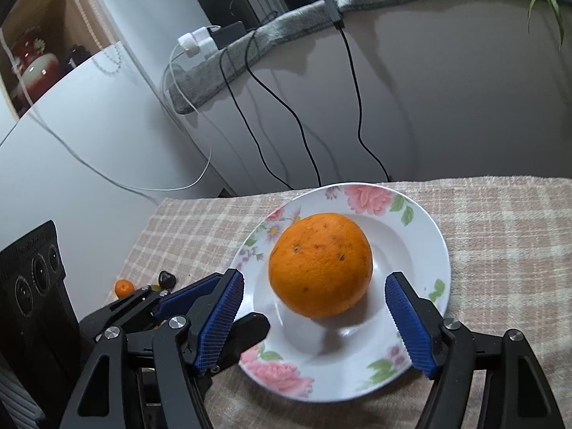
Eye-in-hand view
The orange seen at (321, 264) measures 7.0 cm across.
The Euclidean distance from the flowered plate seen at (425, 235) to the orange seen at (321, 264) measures 7.8 cm.
